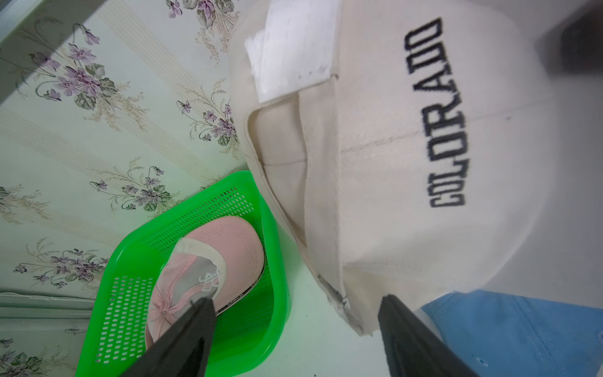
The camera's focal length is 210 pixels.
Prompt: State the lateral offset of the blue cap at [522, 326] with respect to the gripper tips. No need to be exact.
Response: 0.18 m to the right.

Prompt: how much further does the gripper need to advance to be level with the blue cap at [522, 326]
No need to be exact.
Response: Roughly 0.04 m.

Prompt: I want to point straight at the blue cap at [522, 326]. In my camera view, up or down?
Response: Down.

